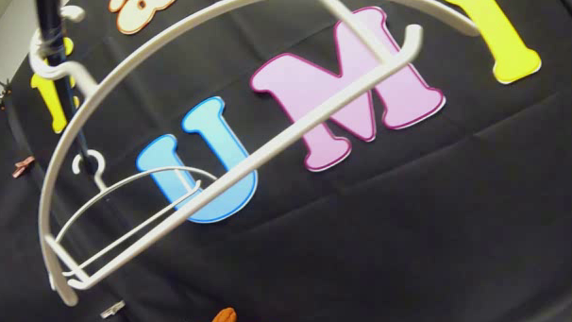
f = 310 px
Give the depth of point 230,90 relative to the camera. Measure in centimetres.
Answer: around 65.3 cm
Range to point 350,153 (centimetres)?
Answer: around 61.4 cm
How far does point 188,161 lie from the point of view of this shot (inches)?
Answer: around 28.0 in
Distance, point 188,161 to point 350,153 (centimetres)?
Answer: around 38.4 cm
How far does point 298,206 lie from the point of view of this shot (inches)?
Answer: around 26.1 in
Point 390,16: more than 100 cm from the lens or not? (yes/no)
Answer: no
